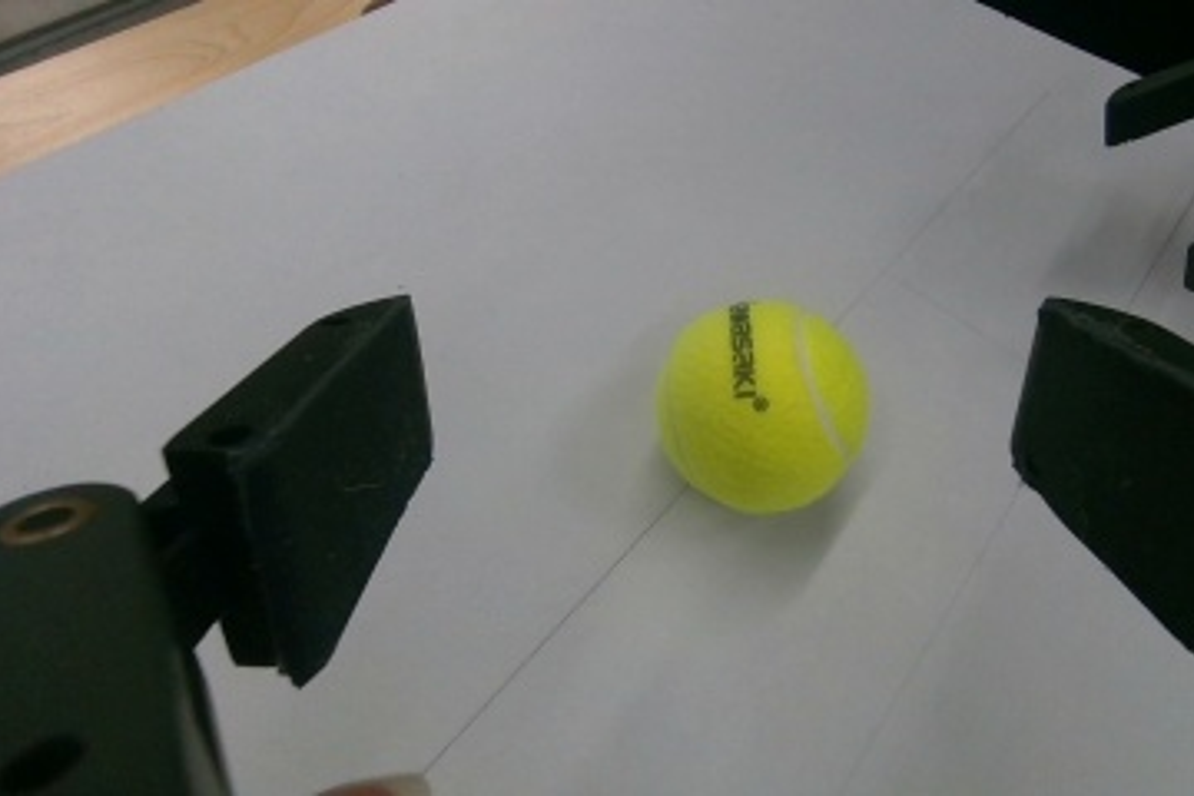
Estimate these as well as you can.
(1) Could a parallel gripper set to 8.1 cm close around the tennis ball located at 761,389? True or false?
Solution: true
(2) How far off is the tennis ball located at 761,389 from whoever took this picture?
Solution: around 199 mm
